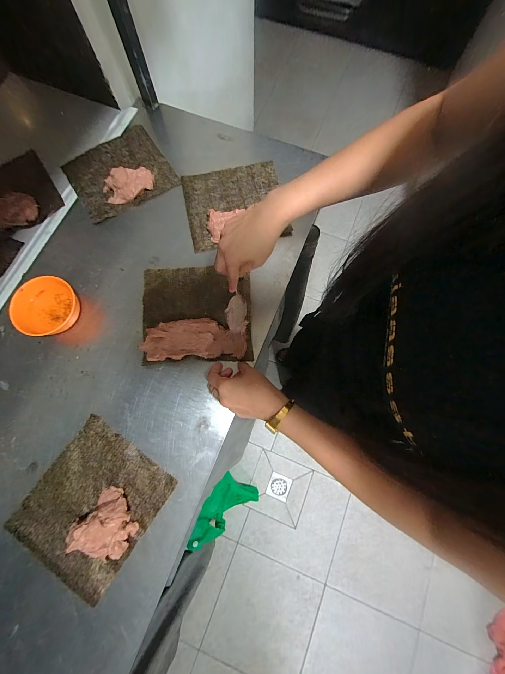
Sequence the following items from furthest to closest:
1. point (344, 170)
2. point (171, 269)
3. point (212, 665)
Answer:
point (212, 665) → point (171, 269) → point (344, 170)

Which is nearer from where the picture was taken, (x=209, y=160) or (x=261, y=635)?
(x=209, y=160)

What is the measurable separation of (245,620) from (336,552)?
451mm

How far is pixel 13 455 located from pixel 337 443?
509 mm

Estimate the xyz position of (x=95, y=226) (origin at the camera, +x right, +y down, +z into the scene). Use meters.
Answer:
(-0.319, -0.225, 0.520)

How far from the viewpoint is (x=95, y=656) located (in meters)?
0.338

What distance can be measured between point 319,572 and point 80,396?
1.222 meters

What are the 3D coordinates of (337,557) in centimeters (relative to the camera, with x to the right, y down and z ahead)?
(35.9, 93.0, 106.1)

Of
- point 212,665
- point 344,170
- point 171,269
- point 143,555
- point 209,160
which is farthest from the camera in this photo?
point 212,665

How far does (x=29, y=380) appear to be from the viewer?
446 millimetres

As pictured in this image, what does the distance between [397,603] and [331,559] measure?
315 millimetres

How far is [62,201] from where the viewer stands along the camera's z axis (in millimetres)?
540

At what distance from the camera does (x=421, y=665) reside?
3.259ft

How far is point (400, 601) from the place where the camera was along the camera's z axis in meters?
1.037

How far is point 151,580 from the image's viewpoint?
365 millimetres

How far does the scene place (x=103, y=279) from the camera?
0.493 metres

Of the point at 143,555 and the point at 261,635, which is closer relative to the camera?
the point at 143,555

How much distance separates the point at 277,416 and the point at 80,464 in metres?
0.333

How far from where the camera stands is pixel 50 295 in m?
0.464

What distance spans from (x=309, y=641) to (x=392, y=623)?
1.158 ft

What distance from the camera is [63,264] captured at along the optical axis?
0.500 metres

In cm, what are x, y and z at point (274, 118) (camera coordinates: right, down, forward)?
(15.5, -151.1, 178.5)
